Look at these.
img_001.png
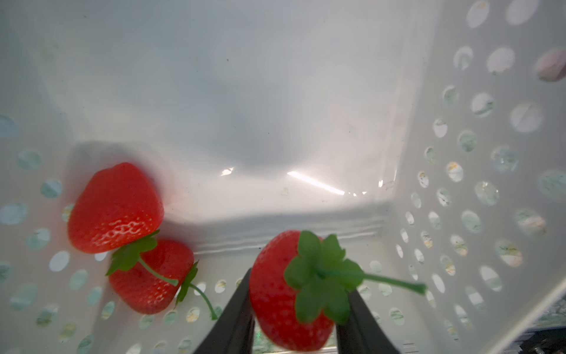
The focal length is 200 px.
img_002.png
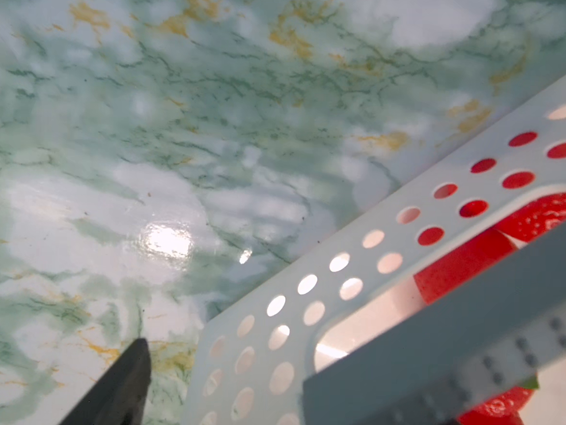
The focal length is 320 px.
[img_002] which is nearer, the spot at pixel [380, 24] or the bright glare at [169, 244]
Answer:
the spot at pixel [380, 24]
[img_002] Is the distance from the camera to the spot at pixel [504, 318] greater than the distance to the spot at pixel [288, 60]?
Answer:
no
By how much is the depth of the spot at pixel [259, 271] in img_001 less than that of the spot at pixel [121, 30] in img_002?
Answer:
0.033 m
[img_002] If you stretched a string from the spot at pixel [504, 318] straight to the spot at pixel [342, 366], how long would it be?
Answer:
0.035 m
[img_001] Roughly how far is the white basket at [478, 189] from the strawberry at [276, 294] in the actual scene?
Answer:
0.094 m
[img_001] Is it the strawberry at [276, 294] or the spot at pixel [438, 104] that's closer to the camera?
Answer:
the strawberry at [276, 294]
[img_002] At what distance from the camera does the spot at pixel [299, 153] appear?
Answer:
0.133 m
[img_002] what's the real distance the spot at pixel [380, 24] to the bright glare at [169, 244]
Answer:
0.118 m
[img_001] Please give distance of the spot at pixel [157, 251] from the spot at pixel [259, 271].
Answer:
0.095 m
